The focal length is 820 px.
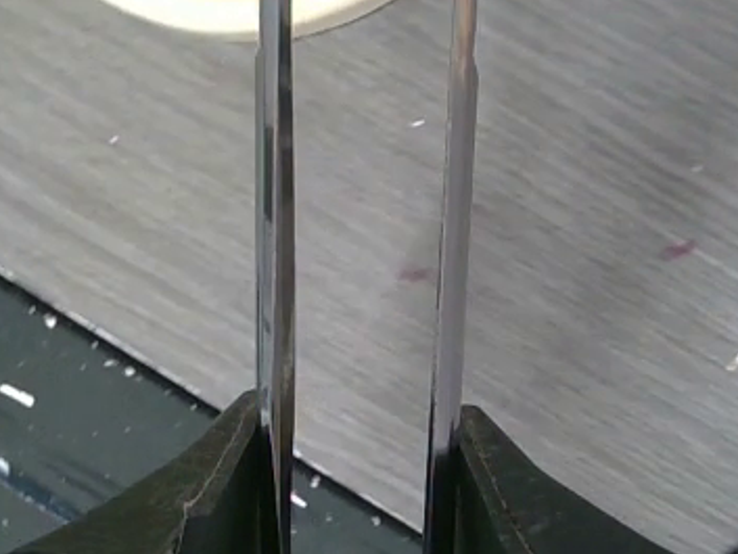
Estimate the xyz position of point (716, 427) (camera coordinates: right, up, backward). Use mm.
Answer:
(98, -43, -227)

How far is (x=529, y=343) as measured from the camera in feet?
0.769

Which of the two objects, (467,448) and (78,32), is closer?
(467,448)

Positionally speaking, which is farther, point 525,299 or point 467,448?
point 525,299

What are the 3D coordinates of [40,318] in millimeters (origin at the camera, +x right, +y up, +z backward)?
(-106, -14, -264)

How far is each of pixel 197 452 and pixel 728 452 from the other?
0.564 ft

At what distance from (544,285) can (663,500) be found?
0.072 meters

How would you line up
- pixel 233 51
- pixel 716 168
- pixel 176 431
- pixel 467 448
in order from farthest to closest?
pixel 176 431
pixel 233 51
pixel 716 168
pixel 467 448

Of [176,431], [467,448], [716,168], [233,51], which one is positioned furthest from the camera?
[176,431]

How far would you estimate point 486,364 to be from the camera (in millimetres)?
238

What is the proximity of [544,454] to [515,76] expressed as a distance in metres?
0.108

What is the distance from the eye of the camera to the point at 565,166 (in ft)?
0.739

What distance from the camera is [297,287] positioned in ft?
0.805

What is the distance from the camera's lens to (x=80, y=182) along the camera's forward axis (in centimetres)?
25.5

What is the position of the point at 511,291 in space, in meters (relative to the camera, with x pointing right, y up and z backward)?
(0.040, -0.004, -0.233)

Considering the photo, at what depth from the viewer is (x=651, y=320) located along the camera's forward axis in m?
0.227

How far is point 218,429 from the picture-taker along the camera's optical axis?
4.96 inches

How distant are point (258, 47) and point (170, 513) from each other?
0.163 m

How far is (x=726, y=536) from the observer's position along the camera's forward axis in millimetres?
231

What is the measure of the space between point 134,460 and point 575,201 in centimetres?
16.1

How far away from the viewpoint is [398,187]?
0.772 ft

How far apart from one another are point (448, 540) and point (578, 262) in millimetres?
118
